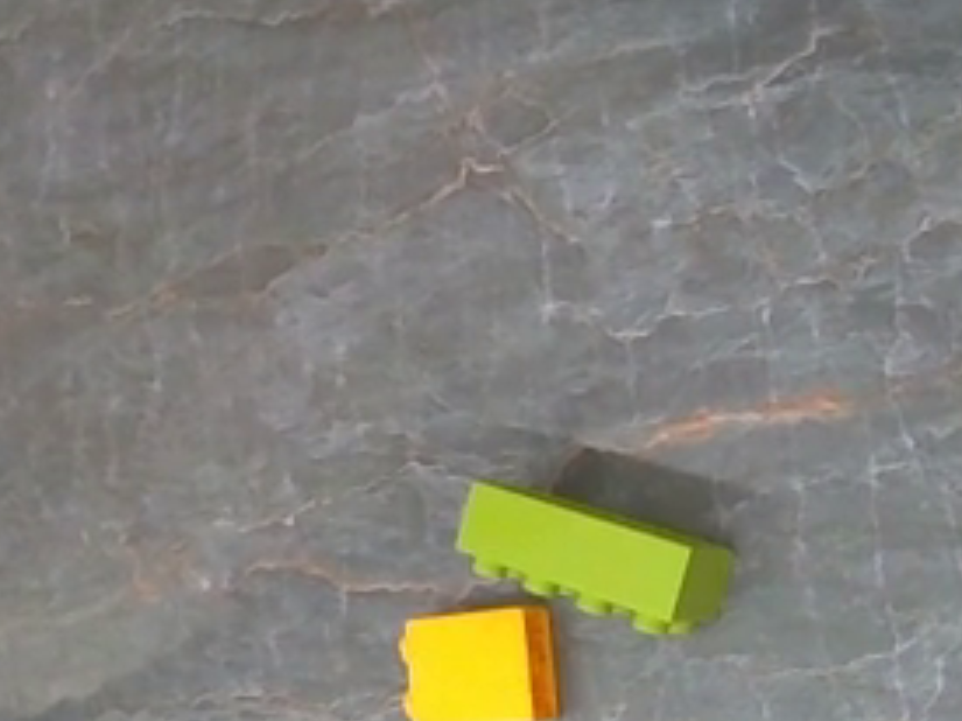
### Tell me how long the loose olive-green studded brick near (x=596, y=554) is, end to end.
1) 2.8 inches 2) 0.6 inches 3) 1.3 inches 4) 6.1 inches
1

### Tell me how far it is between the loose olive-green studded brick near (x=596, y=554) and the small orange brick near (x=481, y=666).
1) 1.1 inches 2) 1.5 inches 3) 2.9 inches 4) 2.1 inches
4

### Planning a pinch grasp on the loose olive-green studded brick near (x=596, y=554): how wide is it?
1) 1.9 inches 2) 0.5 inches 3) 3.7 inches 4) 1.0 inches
4

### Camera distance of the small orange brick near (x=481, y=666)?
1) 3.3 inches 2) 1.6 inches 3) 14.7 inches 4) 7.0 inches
3

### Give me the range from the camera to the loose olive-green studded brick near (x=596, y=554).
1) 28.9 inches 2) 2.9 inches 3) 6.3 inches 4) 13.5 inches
4

